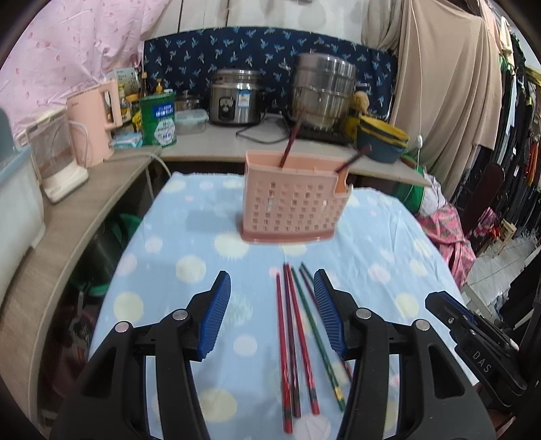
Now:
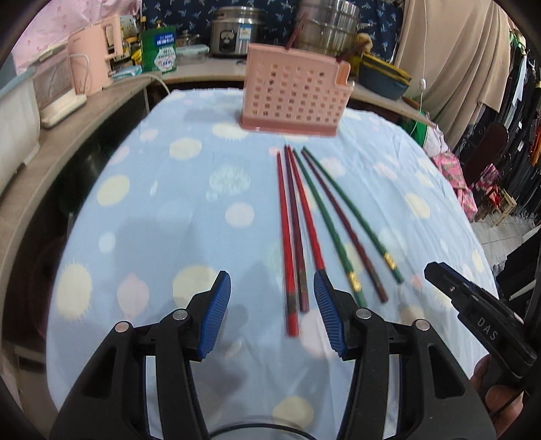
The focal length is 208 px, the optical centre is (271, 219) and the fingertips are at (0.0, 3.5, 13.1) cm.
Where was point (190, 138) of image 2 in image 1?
[194, 257]
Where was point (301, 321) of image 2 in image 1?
[294, 423]
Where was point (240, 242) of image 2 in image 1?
[247, 369]
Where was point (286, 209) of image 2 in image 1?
[284, 337]
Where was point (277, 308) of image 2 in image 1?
[276, 416]
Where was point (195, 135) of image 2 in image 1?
[198, 252]
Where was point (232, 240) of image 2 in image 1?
[240, 367]
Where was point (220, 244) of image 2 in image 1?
[230, 371]
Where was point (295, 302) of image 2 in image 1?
[290, 412]
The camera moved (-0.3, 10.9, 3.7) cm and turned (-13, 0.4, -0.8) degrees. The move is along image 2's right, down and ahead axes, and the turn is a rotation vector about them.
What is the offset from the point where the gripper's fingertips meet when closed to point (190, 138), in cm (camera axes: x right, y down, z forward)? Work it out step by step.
Same point in image 1: (194, 257)
Lens distortion: too large to triangulate
Estimated depth ≈ 28.9 cm
Right of the camera ≈ -12.4 cm
Down from the camera ≈ -12.5 cm
Offset = (right, down, depth) - fingertips = (-12.4, -12.5, 28.9) - (0.0, 3.5, 13.1) = (-12.4, -16.0, 15.8) cm
Would the fingertips close on that exact spot? no
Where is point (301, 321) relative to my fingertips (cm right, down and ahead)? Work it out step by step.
Same point in image 1: (294, 423)
Lens distortion: too large to triangulate
Estimated depth ≈ 16.4 cm
Right of the camera ≈ 2.6 cm
Down from the camera ≈ 8.8 cm
Offset = (right, down, depth) - fingertips = (2.6, 8.8, 16.4) - (0.0, 3.5, 13.1) = (2.6, 5.3, 3.3) cm
Would the fingertips close on that exact spot? no
